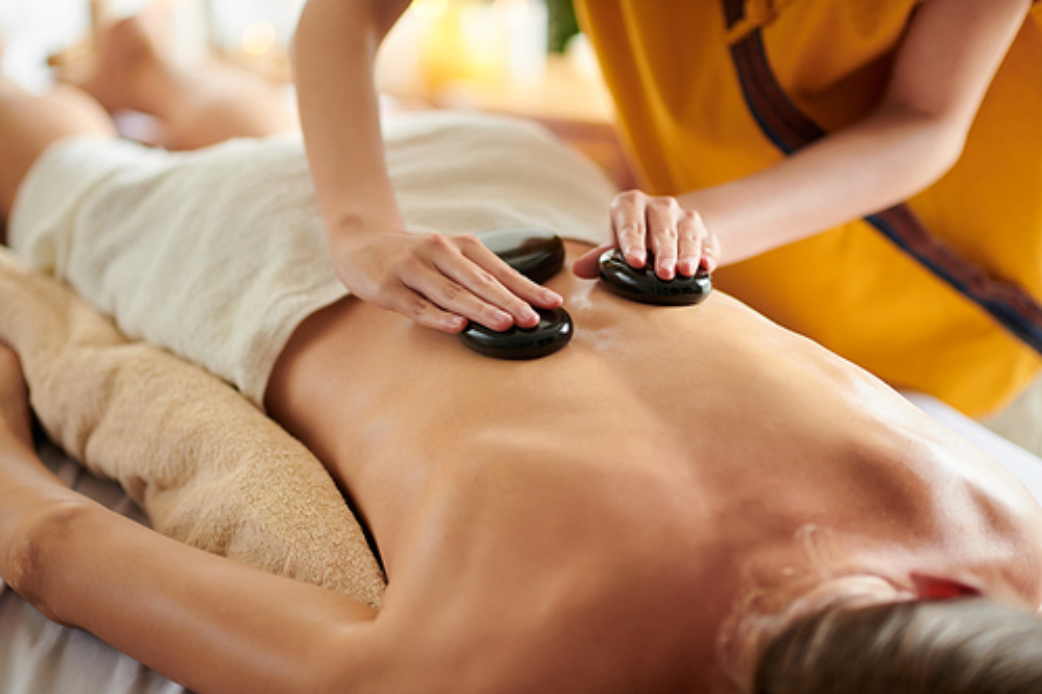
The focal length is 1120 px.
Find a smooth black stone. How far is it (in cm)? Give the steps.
Pixel: (522, 338)
Endpoints: (465, 344), (572, 330)
Size in pixels = sqrt((572 - 465)**2 + (344 - 330)**2) = 108 px
True size ~ 7.6 cm
Depth = focal length * true size / size in pixels = 1120 * 7.6 / 108 = 78.8 cm
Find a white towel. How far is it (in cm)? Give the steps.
Pixel: (265, 226)
Endpoints: (23, 259), (603, 176)
Size in pixels = sqrt((603 - 23)**2 + (259 - 176)**2) = 586 px
True size ~ 58.1 cm
Depth = focal length * true size / size in pixels = 1120 * 58.1 / 586 = 111.0 cm
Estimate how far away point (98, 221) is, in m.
1.17
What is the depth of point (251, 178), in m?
1.08
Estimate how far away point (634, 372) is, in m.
0.78
